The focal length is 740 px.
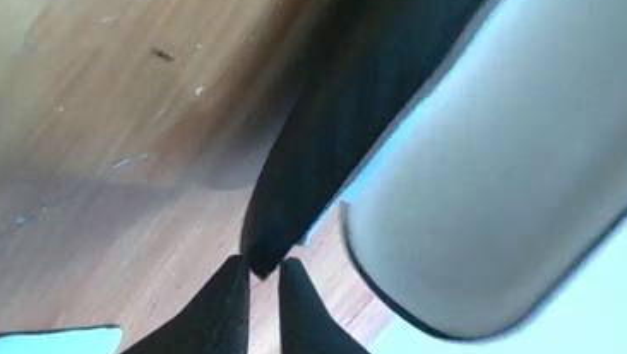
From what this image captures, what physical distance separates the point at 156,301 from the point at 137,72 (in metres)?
0.089

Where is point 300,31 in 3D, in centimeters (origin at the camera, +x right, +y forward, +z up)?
(-0.3, 15.5, 3.1)

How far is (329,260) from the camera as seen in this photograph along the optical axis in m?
0.312

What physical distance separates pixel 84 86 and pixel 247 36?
0.123 feet

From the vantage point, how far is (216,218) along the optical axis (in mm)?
188

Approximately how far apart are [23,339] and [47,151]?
2.13 inches

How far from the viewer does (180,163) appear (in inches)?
6.06

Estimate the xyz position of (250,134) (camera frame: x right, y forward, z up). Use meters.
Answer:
(-0.014, 0.170, 0.010)

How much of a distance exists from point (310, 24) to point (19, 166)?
69 mm

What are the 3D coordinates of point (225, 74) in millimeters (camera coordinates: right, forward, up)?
(-17, 143, 20)

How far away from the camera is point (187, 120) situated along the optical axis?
0.473ft

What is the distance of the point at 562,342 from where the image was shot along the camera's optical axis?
553mm

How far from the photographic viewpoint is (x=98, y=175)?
133 millimetres

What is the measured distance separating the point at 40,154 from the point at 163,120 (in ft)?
0.089

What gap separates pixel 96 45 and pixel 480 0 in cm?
6.6

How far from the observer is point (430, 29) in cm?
13.1

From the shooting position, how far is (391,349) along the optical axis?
0.601m

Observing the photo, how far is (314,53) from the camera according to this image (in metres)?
0.167
